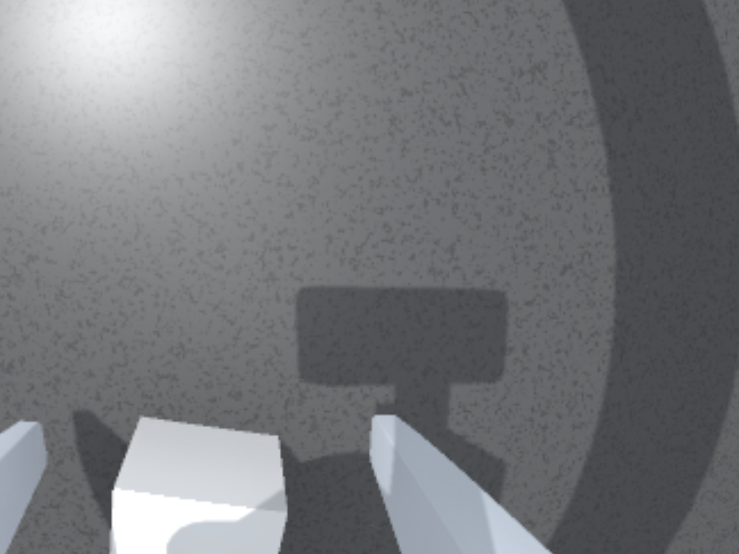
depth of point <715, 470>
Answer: 0.195 m
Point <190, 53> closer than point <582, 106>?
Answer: Yes
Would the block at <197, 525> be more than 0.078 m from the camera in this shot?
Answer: Yes
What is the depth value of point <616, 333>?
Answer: 0.172 m
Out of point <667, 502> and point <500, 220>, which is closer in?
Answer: Point <500, 220>
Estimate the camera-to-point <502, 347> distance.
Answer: 0.164 m
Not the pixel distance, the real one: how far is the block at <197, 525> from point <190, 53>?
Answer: 0.110 m
